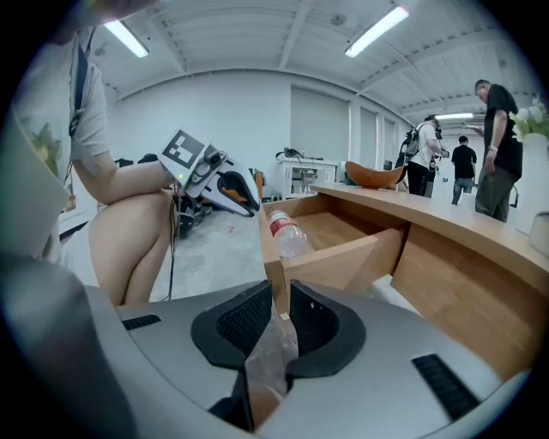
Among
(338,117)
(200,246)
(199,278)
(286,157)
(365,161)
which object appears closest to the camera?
(199,278)

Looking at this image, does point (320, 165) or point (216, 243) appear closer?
point (216, 243)

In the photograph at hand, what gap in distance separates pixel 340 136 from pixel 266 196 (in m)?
2.209

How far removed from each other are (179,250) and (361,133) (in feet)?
13.472

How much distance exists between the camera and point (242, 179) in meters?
0.242

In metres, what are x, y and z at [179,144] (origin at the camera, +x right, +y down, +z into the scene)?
(-0.159, -0.117, 0.156)

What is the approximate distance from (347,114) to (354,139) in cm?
65.0

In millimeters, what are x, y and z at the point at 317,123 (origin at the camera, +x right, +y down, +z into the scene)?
(797, -2069, 2372)

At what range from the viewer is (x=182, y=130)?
6.06 inches

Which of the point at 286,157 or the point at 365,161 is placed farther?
the point at 365,161

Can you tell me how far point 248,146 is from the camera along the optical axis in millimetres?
2208

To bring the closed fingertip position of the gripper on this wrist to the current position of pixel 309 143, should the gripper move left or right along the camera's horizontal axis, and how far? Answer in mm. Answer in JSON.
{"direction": "right", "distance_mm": 609}

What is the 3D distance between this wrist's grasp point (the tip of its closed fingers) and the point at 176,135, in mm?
246

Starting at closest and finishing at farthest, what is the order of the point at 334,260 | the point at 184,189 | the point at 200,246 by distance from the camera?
the point at 334,260 → the point at 184,189 → the point at 200,246

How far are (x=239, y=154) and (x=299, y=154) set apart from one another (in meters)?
1.118

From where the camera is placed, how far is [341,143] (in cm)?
262.1

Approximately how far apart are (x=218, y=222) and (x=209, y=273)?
86.8cm

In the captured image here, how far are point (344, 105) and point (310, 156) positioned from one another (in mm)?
1639

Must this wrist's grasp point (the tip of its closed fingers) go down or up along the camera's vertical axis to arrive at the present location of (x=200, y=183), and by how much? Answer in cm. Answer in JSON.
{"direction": "up", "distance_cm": 11.6}

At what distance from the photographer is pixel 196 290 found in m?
0.497

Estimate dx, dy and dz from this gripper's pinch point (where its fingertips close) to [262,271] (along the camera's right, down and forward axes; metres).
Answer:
(-0.092, 0.225, 0.546)

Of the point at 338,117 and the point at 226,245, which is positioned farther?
the point at 338,117

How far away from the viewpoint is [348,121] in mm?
2460

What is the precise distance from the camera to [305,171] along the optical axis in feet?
7.363

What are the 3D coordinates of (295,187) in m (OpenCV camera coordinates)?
(0.259, -0.555, 2.239)

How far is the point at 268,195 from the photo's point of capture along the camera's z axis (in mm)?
2565

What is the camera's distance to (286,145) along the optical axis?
2.312 metres
